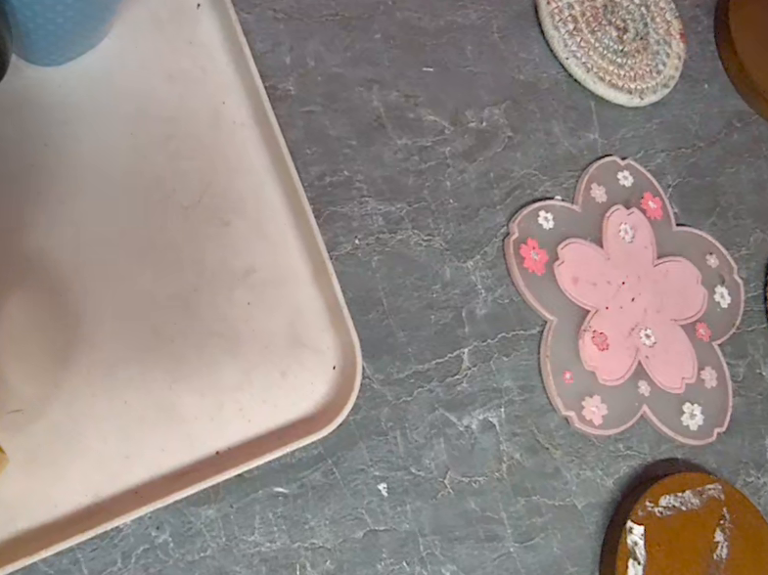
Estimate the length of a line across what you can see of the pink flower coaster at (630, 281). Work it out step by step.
True size: about 14.8 cm
Opposite edges: (591, 164), (675, 439)
Size in pixels = sqrt((675 - 591)^2 + (439 - 164)^2) = 288 px
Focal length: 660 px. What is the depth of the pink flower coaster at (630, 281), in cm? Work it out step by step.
Depth = focal length * true size / size in pixels = 660 * 14.8 / 288 = 33.9 cm
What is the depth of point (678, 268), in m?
0.377
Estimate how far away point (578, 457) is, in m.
0.334
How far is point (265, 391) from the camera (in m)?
0.291
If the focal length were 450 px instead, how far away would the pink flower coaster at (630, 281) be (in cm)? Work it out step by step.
Depth = focal length * true size / size in pixels = 450 * 14.8 / 288 = 23.1 cm
